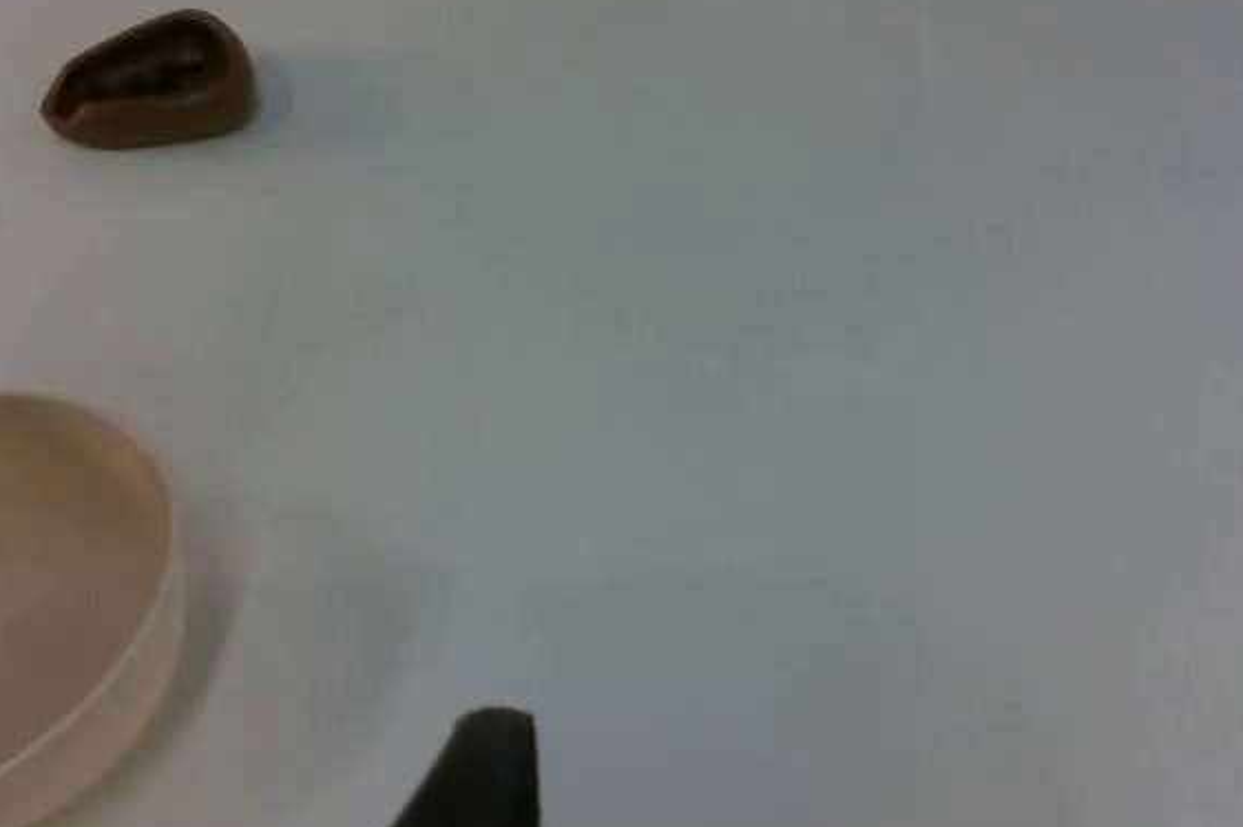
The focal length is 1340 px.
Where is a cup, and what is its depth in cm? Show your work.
Location: (149, 80)
Opposite edges: (41, 105), (251, 63)
Size in the image = √((251 - 41)² + (105 - 63)²) = 214 px
Real size ≈ 9.5 cm
Distance = focal length × real size / size in the image = 1340 × 9.5 / 214 = 59.5 cm
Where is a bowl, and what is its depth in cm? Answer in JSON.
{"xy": [14, 606], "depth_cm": 45.9}
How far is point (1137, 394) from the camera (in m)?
0.51
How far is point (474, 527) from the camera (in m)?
0.48
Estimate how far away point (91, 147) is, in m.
0.62
